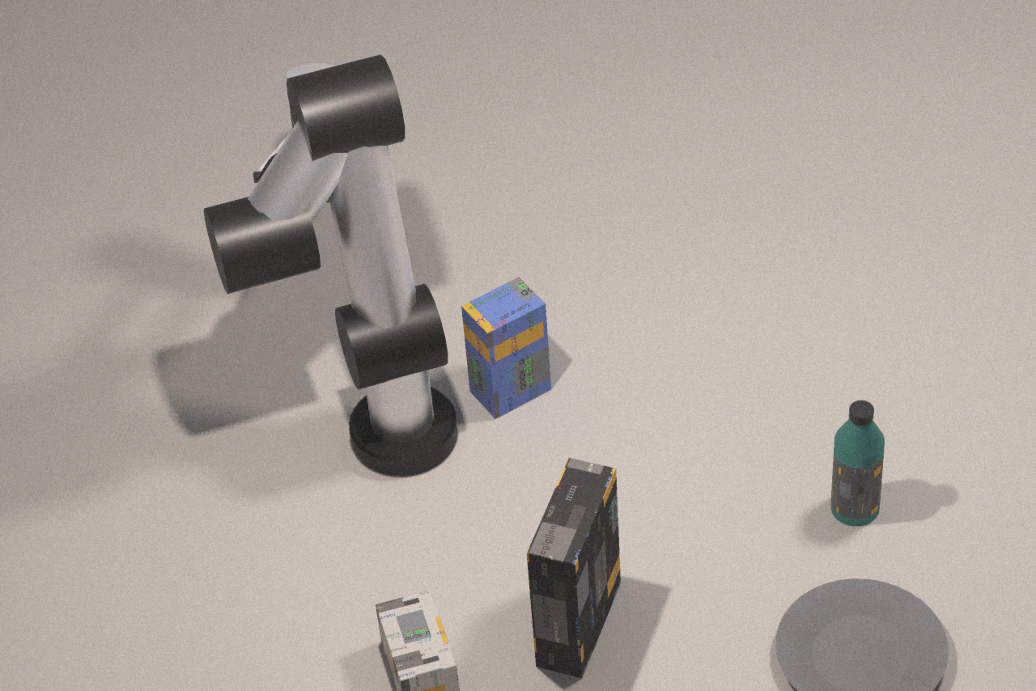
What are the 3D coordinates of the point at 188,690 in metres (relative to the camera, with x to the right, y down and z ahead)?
(-0.398, 0.416, 2.983)

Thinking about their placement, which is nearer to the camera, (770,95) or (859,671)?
(859,671)

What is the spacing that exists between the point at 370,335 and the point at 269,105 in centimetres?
78.5

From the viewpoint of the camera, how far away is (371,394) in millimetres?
3152

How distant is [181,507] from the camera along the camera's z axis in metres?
3.185

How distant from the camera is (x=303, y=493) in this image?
3.190m

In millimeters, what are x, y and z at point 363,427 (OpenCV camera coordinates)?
(-201, 107, 3217)

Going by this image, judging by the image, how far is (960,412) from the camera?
126.98 inches

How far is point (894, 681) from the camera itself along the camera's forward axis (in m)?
2.930

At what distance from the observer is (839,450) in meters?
3.020

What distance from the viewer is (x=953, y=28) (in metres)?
3.767

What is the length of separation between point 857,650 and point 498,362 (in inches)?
23.52

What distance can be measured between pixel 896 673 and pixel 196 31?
1.594 m

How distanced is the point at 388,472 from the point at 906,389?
2.265 feet

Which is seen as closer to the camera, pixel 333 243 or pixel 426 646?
pixel 426 646

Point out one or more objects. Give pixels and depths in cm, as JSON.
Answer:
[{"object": "box", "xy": [507, 347], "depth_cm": 318.4}, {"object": "plate", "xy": [861, 639], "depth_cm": 297.5}]

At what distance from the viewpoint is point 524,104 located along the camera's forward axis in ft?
12.135

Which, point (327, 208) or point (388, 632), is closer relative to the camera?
point (388, 632)
